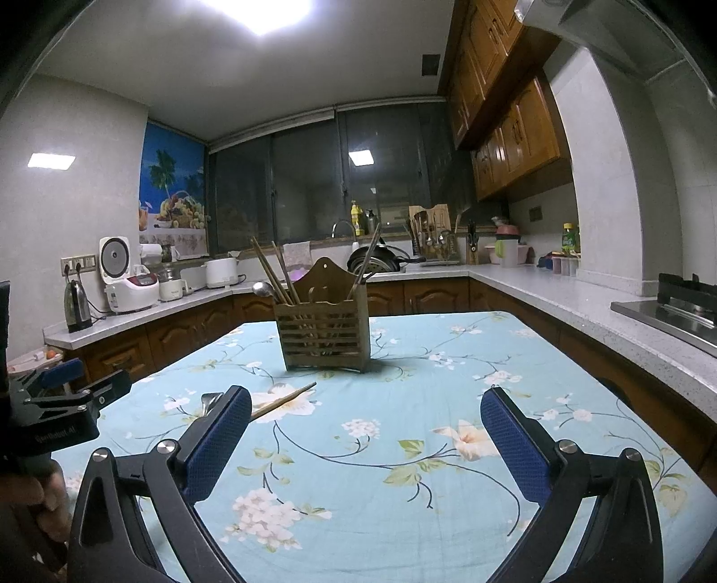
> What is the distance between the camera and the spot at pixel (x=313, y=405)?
31.7 cm
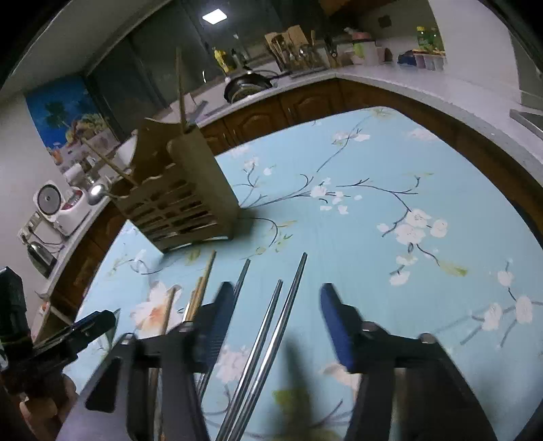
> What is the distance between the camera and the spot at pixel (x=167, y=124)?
20.1 cm
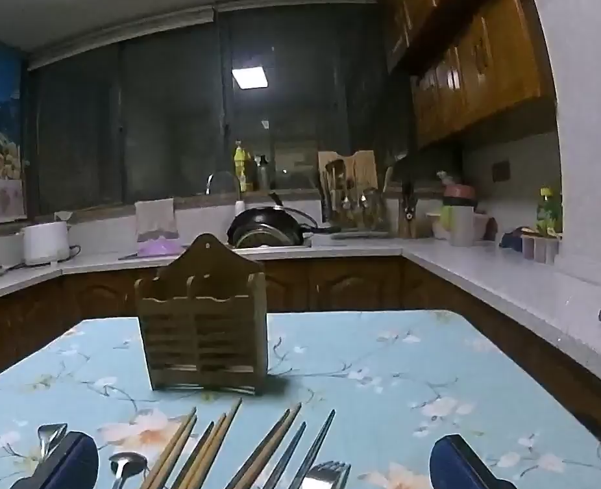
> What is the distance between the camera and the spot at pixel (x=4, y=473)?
20.2 cm
